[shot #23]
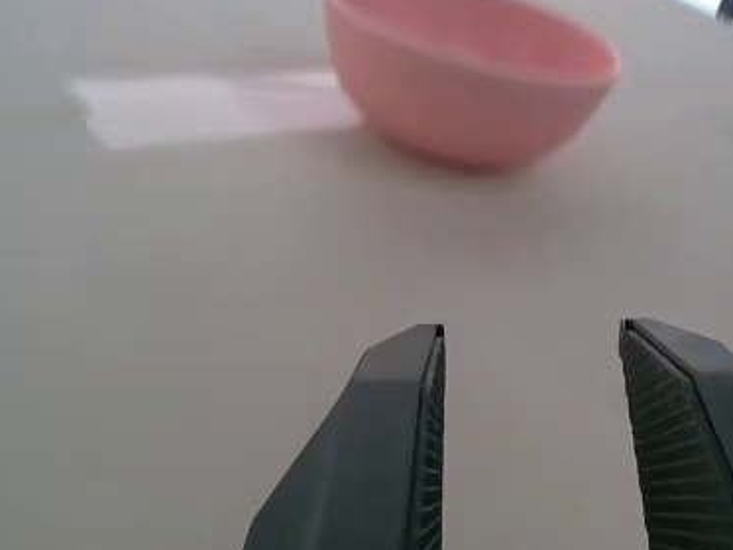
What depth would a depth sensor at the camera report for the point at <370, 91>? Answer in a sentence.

The depth is 351 millimeters.

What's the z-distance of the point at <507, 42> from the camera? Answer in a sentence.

Its depth is about 434 millimeters.

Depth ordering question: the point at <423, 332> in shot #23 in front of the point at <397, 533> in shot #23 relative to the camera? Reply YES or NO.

NO

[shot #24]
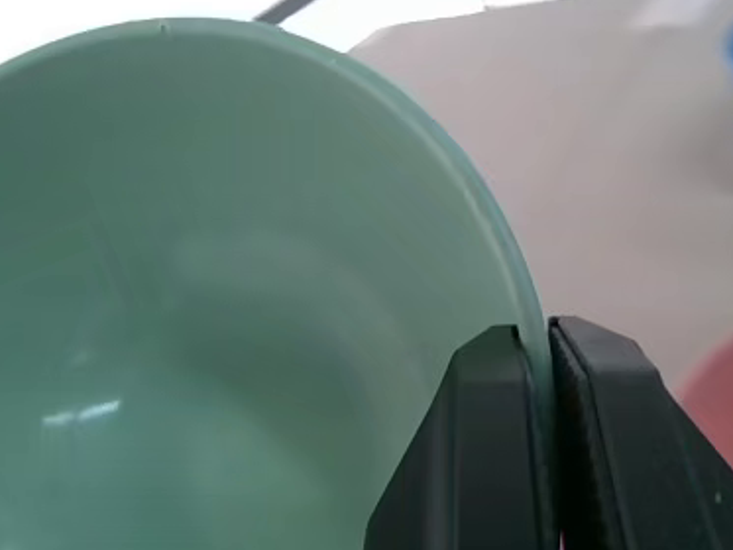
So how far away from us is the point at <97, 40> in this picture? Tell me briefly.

Somewhere near 124 millimeters.

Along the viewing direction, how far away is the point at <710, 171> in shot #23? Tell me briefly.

444 millimeters, roughly.

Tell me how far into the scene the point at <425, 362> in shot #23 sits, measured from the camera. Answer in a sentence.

It's roughly 84 millimeters from the lens.

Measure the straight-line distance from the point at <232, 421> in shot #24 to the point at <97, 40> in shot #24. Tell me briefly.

Looks like 68 millimeters.

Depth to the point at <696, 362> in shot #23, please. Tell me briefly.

Estimated at 76 millimeters.

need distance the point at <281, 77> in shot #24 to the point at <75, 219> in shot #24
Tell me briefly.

Around 52 millimeters, point to point.

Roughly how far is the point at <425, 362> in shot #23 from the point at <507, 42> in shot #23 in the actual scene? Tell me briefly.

About 384 millimeters, straight-line.

